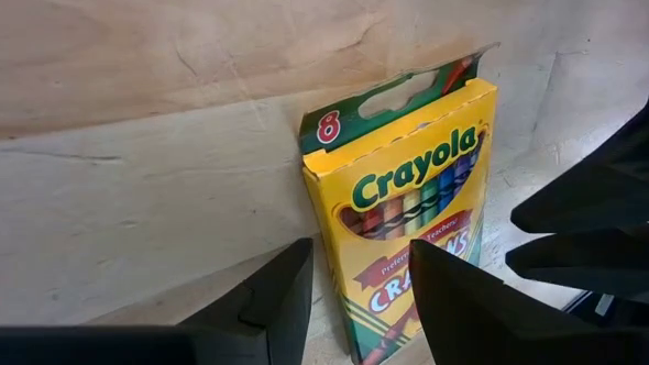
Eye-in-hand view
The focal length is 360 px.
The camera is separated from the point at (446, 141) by 10.8cm.
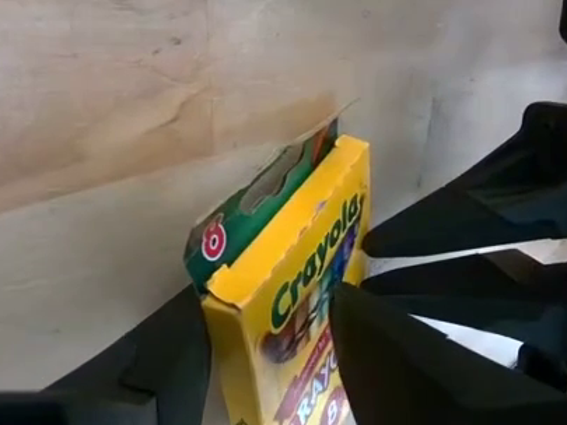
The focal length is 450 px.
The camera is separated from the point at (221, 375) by 10.3cm.
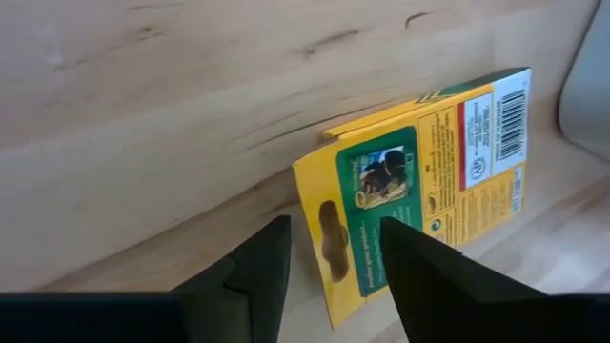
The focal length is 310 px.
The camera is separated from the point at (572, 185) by 19.6cm.
